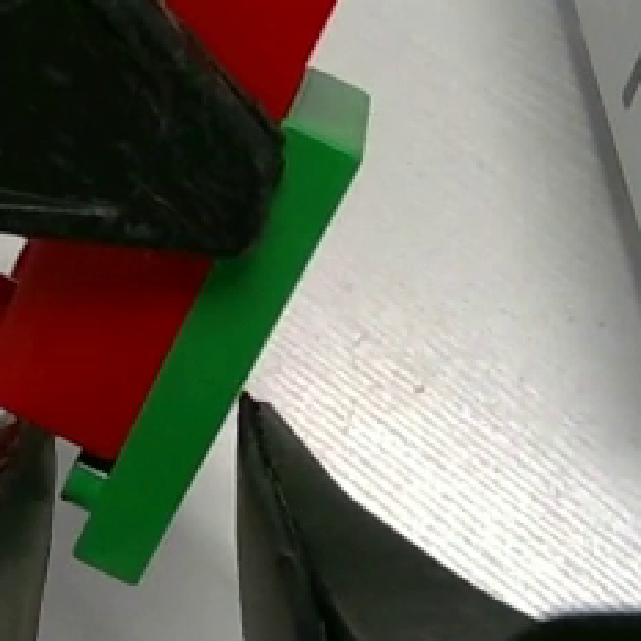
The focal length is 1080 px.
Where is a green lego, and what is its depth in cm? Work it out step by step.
Pixel: (127, 499)
Endpoints: (86, 562), (341, 84)
Apparent size = √((341 − 86)² + (562 − 84)²) = 542 px
Actual size ≈ 6.7 cm
Distance = focal length × actual size / apparent size = 1080 × 6.7 / 542 = 13.4 cm
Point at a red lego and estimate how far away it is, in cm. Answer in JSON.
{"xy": [81, 326], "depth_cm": 12.6}
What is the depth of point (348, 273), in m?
0.35
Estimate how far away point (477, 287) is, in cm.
33.8
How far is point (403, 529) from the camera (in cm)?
31.4
